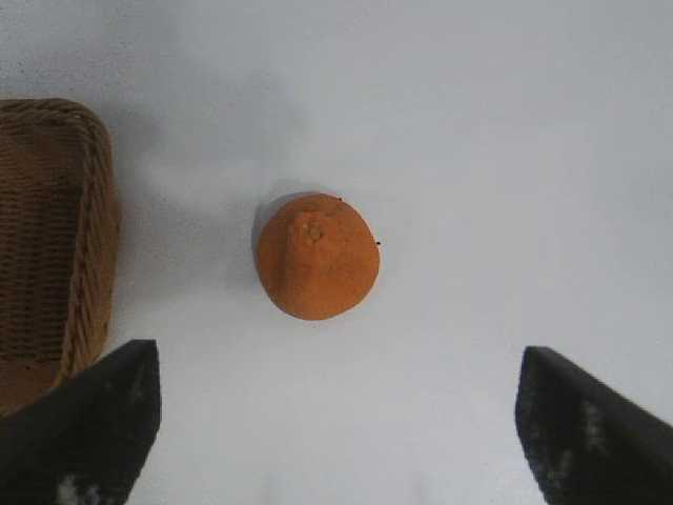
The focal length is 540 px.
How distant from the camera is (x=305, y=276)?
34.1 cm

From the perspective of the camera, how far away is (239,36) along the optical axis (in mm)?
436

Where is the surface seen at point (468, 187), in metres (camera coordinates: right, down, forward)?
(0.095, -0.039, 0.399)

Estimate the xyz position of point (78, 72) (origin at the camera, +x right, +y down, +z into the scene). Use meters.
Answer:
(-0.209, -0.135, 0.435)

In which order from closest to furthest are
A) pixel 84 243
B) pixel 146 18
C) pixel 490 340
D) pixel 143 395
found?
pixel 143 395 < pixel 84 243 < pixel 490 340 < pixel 146 18

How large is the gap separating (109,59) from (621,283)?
422mm

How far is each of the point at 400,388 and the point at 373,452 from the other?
0.148 ft

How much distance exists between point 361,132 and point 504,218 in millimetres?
124

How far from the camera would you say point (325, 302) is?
36.0cm

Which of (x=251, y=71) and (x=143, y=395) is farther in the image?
(x=251, y=71)

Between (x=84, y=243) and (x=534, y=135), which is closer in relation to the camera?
(x=84, y=243)

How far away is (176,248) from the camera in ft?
1.307

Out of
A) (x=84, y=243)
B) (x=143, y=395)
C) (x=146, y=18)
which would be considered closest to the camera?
(x=143, y=395)

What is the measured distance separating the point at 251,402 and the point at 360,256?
12.6 centimetres

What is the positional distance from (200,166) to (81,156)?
8.3 centimetres

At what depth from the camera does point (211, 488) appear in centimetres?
36.2

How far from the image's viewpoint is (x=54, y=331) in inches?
14.95

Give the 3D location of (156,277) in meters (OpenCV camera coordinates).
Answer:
(-0.134, 0.026, 0.394)

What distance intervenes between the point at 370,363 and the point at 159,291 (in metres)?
0.160

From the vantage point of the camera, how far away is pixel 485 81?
0.418 metres

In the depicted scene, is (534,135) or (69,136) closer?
(69,136)

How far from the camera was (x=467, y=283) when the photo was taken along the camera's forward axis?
383 millimetres

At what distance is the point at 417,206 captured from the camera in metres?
0.398
